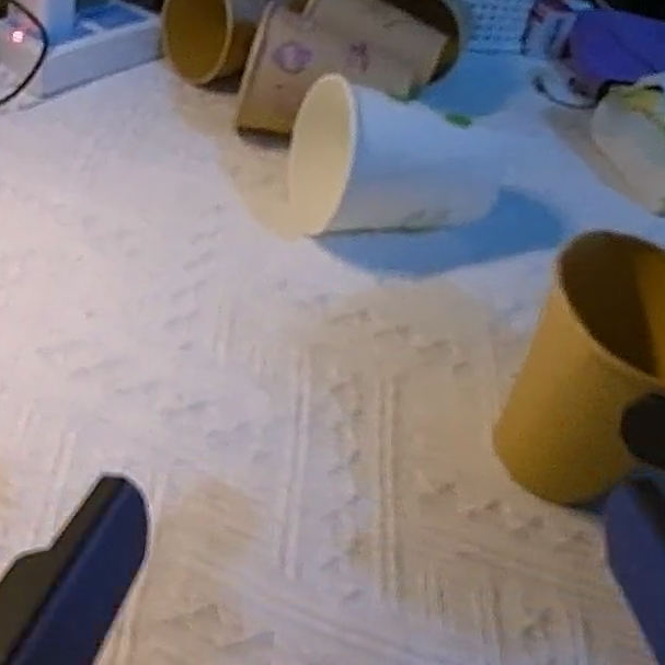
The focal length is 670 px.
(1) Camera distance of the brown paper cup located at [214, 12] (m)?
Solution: 0.369
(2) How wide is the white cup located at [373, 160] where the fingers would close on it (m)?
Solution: 0.057
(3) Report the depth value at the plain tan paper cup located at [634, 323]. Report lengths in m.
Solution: 0.232
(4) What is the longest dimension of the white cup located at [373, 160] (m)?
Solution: 0.096
